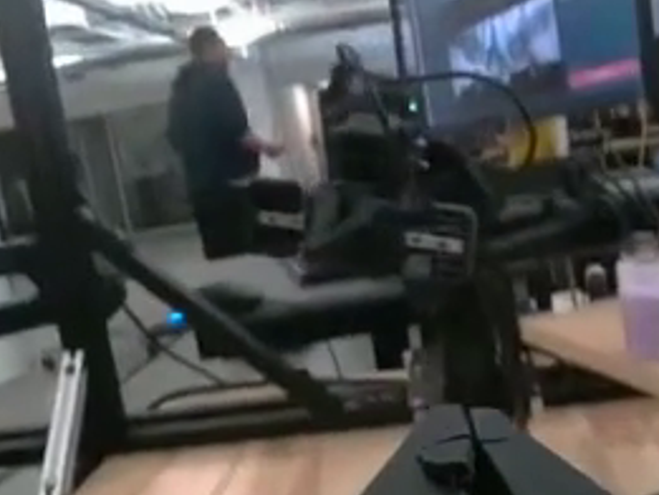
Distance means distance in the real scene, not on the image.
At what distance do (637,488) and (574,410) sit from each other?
0.566 ft

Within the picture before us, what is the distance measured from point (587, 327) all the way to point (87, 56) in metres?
4.879

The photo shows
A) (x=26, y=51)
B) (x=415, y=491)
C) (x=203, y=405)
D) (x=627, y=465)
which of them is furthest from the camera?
(x=203, y=405)

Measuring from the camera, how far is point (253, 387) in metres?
0.931

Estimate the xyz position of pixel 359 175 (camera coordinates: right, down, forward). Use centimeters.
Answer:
(2.5, -5.4, 63.6)

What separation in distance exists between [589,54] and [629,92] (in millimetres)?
93

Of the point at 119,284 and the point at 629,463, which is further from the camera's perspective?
the point at 119,284

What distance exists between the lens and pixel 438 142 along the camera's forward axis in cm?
70.1

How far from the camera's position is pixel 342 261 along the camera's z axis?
62.9 centimetres

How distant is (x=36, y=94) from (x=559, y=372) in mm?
564

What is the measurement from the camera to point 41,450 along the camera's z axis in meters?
0.827

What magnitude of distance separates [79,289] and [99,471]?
178mm

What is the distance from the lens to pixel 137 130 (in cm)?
492.7

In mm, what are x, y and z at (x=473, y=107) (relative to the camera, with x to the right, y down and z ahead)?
(241, -231, 1369)

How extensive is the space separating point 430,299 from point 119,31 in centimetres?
466.7

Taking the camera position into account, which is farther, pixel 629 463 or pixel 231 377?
pixel 231 377

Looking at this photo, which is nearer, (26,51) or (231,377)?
(26,51)

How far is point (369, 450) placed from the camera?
72.2 cm

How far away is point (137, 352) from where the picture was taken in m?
0.887

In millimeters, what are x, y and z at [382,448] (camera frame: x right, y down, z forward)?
(48, 179, 725)

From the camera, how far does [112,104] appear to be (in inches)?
194.47

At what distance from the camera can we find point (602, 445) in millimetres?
647

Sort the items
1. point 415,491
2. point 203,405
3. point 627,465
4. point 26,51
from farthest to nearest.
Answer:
point 203,405, point 26,51, point 627,465, point 415,491
